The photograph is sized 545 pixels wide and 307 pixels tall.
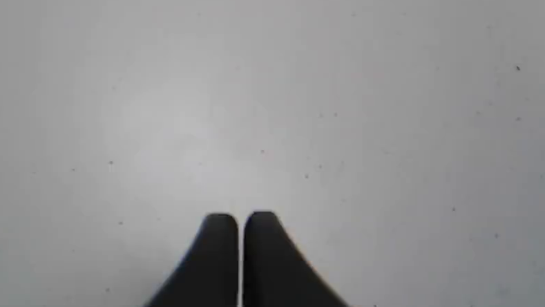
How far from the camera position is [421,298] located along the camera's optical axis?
17.7 cm

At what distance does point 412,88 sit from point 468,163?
2.7cm

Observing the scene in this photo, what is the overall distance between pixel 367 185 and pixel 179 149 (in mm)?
55

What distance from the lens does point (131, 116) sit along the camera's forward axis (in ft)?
0.563

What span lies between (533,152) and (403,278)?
0.057 m

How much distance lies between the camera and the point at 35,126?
0.543 ft

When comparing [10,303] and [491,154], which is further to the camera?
[491,154]

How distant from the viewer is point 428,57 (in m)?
0.194

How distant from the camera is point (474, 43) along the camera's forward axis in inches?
7.82

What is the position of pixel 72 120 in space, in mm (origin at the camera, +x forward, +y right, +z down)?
(168, -55, -9)

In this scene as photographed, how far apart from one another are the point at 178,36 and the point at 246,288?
101mm

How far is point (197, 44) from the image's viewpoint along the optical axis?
180 mm

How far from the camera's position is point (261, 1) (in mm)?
187

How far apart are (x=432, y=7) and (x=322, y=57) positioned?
0.041 metres

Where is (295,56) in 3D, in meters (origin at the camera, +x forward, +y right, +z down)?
(0.186, 0.007, -0.029)

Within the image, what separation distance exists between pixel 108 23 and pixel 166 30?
0.017 meters

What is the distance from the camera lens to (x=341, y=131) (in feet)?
0.601

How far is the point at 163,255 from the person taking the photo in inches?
6.51

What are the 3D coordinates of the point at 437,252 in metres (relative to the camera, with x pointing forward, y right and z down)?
(0.181, 0.046, 0.027)

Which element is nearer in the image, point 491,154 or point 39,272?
point 39,272
